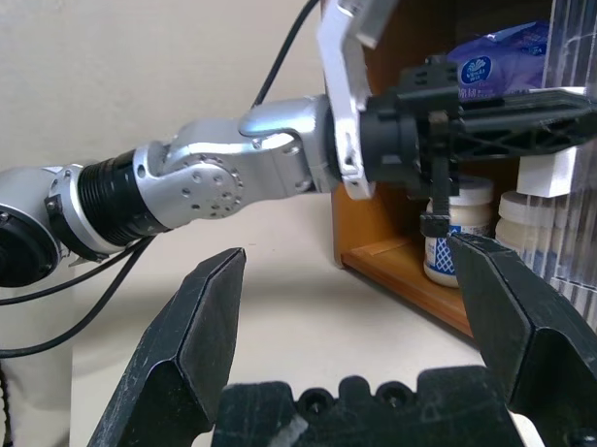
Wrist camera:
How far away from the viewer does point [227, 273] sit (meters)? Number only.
0.097
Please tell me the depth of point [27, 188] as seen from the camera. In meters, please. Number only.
0.230
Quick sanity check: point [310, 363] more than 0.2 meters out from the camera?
Yes.
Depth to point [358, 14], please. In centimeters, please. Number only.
18.3
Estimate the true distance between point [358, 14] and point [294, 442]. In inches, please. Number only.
7.4
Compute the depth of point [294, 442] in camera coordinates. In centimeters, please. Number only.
5.5
